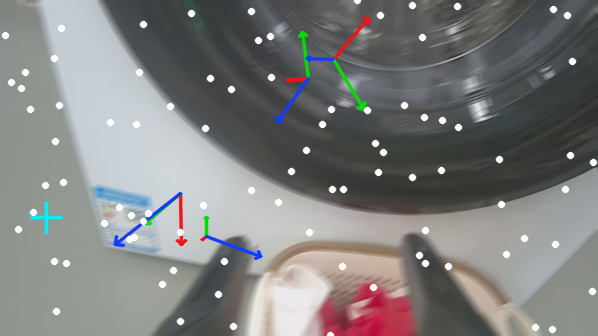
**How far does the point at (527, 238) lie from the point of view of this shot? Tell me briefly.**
It's about 0.40 m away.

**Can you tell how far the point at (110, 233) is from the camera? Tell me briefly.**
Somewhere near 0.52 m.

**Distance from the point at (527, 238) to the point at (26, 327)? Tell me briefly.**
approx 0.57 m

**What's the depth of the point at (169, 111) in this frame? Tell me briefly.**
Somewhere near 0.40 m.

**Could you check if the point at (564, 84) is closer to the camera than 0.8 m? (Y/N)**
Y

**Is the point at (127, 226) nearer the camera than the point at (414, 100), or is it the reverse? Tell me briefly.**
The point at (414, 100) is the nearer one.

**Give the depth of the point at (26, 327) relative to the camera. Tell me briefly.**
Looks like 0.43 m.

